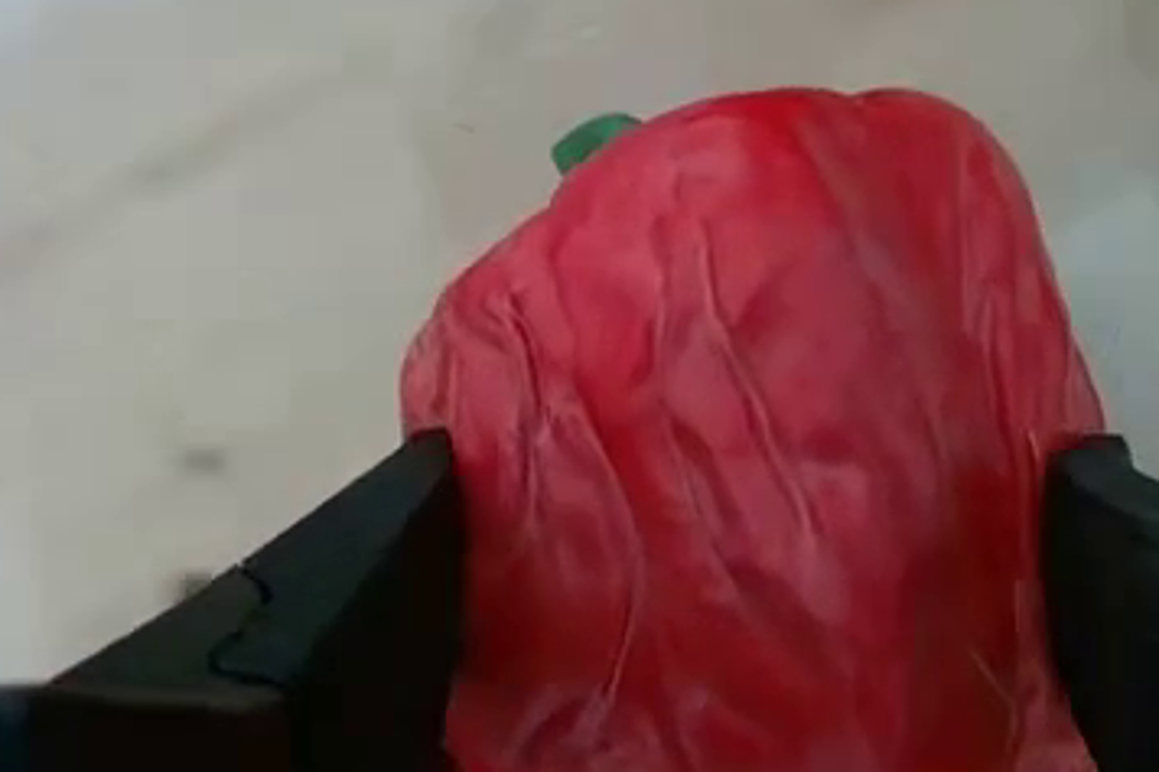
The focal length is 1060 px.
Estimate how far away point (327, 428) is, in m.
0.192
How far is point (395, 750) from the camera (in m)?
0.073
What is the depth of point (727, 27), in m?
0.198
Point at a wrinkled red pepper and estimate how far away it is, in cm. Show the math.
Position in the image: (753, 460)
Endpoints: (460, 477), (1040, 477)
Apparent size = 1040 - 460 = 580 px
True size ≈ 5.4 cm
Distance = focal length · true size / apparent size = 1060 · 5.4 / 580 = 9.9 cm
